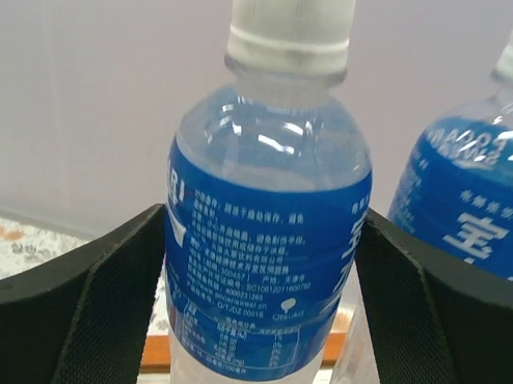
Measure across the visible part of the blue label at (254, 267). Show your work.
Actual size ≈ 5.3 cm
Edge pixels: (168, 253), (343, 283)
Apparent size = √((343 − 168)² + (283 − 253)²) = 178 px
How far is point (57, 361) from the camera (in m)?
0.072
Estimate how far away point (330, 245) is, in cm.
10.7
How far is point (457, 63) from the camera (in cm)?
48.1
